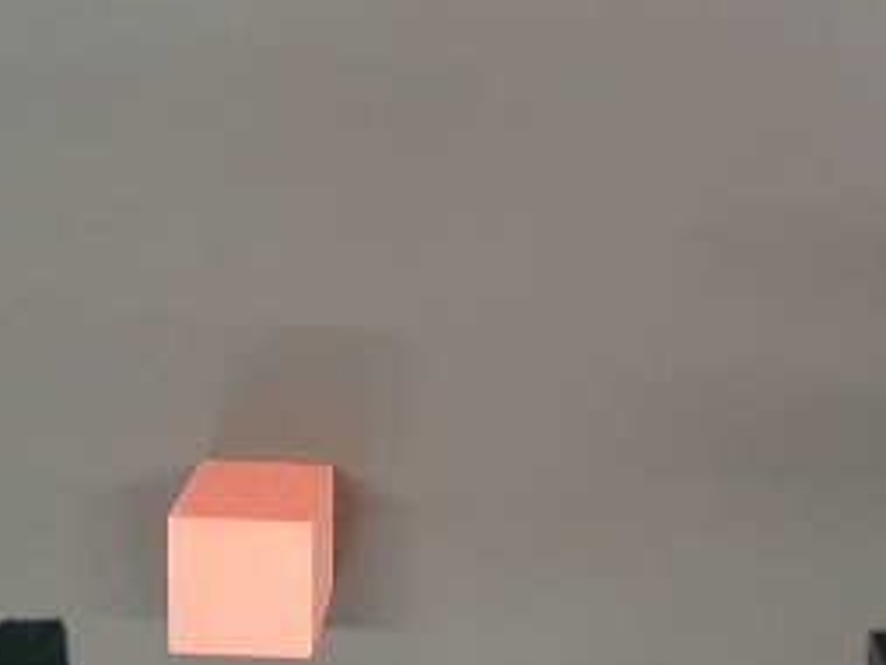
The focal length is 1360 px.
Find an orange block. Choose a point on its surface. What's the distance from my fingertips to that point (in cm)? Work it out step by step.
Where the fingertips would meet: at (480, 656), depth ≈ 16.4 cm
Orange block: at (253, 523), depth ≈ 56.0 cm
Ahead = object depth - fingertip depth = 56.0 - 16.4 = 39.6 cm
Right of the fingertips ≈ -12.0 cm
Down from the fingertips ≈ 8.9 cm
Total distance = sqrt(ahead^2 + right^2 + down^2) = sqrt(39.6^2 + (-12.0)^2 + 8.9^2) = 42.3 cm
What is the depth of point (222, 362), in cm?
60.2
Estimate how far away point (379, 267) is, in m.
0.59
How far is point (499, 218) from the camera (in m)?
0.59
